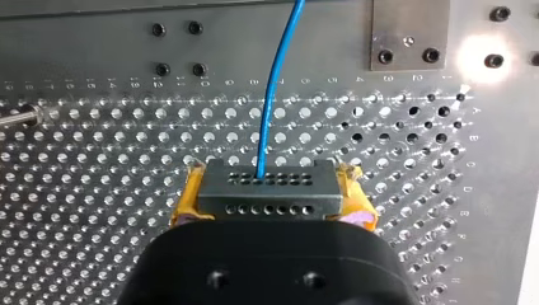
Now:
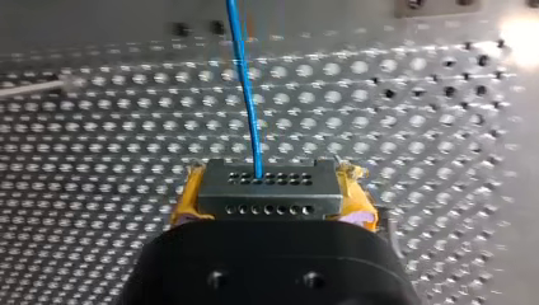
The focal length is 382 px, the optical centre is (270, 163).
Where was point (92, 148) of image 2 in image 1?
[62, 179]
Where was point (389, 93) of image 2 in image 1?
[357, 137]
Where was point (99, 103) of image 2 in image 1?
[72, 135]
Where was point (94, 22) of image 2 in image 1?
[71, 56]
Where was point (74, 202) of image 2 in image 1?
[41, 233]
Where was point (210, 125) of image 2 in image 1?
[186, 160]
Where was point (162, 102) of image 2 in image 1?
[137, 136]
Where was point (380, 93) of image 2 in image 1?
[349, 136]
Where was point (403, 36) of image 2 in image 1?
[373, 86]
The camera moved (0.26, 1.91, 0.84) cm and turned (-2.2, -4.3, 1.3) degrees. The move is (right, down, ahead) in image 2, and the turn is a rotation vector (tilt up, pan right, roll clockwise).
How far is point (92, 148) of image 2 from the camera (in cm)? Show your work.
In image 1: (62, 179)
Lens distortion: small
With the camera's turn undone = (62, 179) rotated by (2.2, 4.3, -1.3) degrees = (98, 168)
Disparity in y = 168 - 148 = 20 px
Pixels from centre = 168 - 163 = 5 px
Depth = (focal length × move down - pixels from centre × move ahead) / disparity = (382 × 1.91 - 5 × 0.84) / 20 = (729.62 - 4.2) / 20 = 725.42 / 20 = 36.3 cm
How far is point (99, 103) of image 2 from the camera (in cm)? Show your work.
In image 1: (72, 135)
Lens distortion: small
With the camera's turn undone = (72, 135) rotated by (2.2, 4.3, -1.3) degrees = (106, 125)
Disparity in y = 125 - 103 = 22 px
Pixels from centre = 125 - 163 = -38 px
Depth = (focal length × move down - pixels from centre × move ahead) / disparity = (382 × 1.91 - (-38) × 0.84) / 22 = (729.62 - (-31.92)) / 22 = 761.54 / 22 = 34.6 cm
